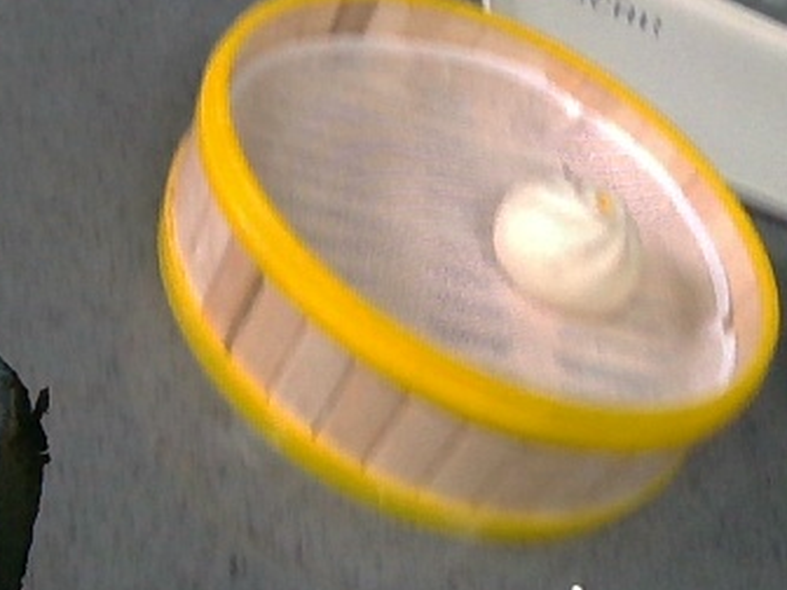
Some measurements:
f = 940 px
will need to grip the yellow-rimmed wooden steamer basket, how wide is it
Measure in inches.
Answer: approximately 7.1 inches
I want to know how far the yellow-rimmed wooden steamer basket is from the camera. Measure in inches.
Answer: approximately 14.8 inches
